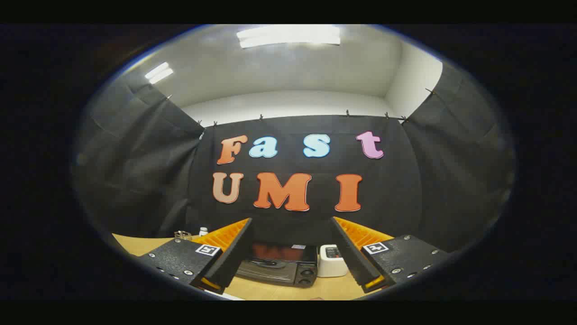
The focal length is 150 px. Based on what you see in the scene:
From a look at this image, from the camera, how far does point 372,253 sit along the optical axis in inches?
2.35

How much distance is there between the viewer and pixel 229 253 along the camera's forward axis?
0.069 meters

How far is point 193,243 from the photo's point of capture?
6.6 centimetres

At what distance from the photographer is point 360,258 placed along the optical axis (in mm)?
62

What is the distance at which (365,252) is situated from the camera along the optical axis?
6.6 centimetres
